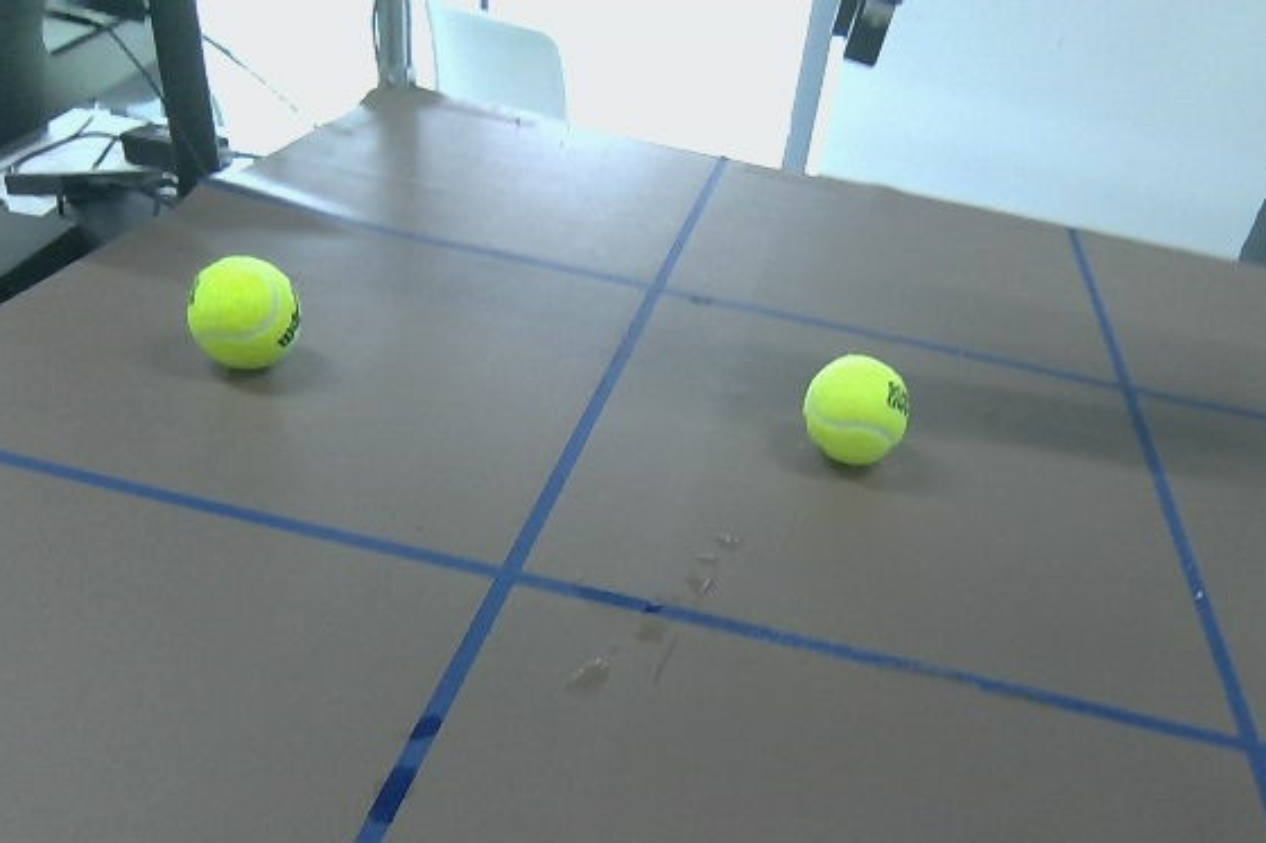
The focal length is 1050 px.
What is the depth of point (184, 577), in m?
0.521
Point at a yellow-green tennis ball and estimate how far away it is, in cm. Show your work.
Pixel: (243, 310)
Edge pixels: (244, 256), (244, 369)
Span in pixels = 369 − 256 = 113 px
Physical span ≈ 7.0 cm
Distance = focal length × physical span ÷ span in pixels = 1050 × 7.0 ÷ 113 = 65.0 cm
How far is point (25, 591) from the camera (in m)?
0.496
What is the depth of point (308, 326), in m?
0.743
